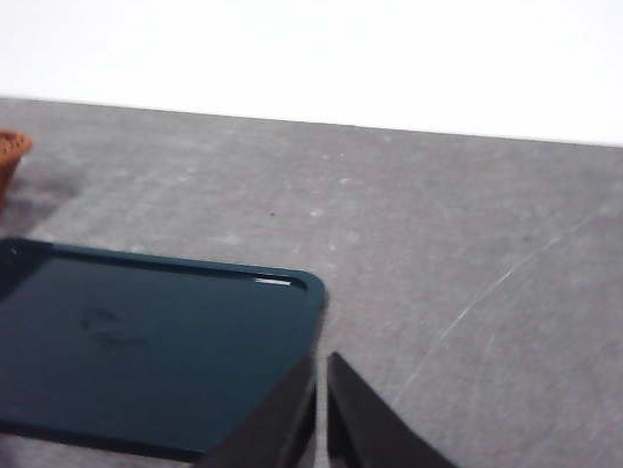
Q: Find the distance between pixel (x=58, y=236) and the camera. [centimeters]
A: The camera is 43 cm from pixel (x=58, y=236).
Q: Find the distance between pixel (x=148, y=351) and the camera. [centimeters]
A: The camera is 31 cm from pixel (x=148, y=351).
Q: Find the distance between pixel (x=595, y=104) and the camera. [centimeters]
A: The camera is 64 cm from pixel (x=595, y=104).
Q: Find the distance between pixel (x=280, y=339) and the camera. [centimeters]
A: The camera is 32 cm from pixel (x=280, y=339).
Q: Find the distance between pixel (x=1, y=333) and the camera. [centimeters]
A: The camera is 32 cm from pixel (x=1, y=333).
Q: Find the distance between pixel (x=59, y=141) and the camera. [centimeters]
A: The camera is 63 cm from pixel (x=59, y=141).
